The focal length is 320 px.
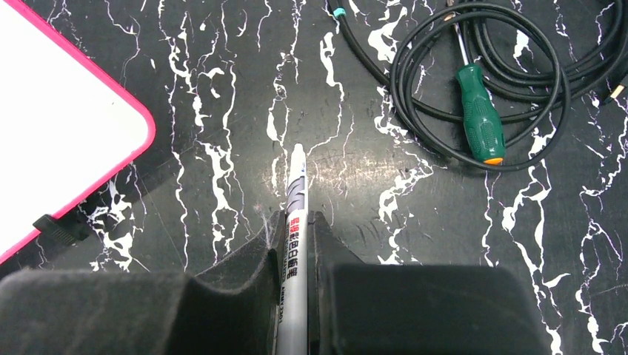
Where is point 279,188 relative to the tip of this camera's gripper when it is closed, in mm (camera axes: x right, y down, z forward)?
(-24, -10, 142)

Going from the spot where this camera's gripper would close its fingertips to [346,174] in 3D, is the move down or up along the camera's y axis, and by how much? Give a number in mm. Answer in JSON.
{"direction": "up", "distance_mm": 24}

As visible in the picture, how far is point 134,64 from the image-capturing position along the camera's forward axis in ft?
1.009

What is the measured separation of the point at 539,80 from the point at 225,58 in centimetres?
28.5

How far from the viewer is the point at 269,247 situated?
9.9cm

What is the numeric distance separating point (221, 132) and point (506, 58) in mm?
270

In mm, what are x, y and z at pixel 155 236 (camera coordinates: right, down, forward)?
(-146, 51, 292)

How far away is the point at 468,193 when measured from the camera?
0.929ft

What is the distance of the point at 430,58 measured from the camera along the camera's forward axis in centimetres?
29.4

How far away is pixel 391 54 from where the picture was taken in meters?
0.297

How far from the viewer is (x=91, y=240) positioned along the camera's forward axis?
295 mm

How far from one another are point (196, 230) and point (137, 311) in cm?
27.7

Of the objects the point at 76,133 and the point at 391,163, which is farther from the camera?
the point at 391,163

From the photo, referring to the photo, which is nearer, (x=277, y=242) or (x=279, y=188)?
(x=277, y=242)

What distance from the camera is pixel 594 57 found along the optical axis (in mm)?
282

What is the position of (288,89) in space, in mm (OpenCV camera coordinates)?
(-24, -85, 298)

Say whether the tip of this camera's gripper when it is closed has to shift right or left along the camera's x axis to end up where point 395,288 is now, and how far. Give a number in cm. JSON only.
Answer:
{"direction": "right", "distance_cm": 1.6}

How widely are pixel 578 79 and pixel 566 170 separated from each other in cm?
8.3

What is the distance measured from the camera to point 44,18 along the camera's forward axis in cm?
31.6

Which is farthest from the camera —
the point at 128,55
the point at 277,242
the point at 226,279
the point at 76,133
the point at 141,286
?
the point at 128,55

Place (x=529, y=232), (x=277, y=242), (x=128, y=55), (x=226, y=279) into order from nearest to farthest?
(x=226, y=279), (x=277, y=242), (x=529, y=232), (x=128, y=55)

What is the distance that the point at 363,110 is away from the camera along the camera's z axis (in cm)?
29.4

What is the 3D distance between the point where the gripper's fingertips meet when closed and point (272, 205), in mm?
144

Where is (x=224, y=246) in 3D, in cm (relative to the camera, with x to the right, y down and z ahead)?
(-8.1, 5.9, 28.9)

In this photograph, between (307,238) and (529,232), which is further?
(529,232)

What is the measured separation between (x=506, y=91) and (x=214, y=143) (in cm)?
26.7

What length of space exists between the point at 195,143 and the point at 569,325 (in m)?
0.365
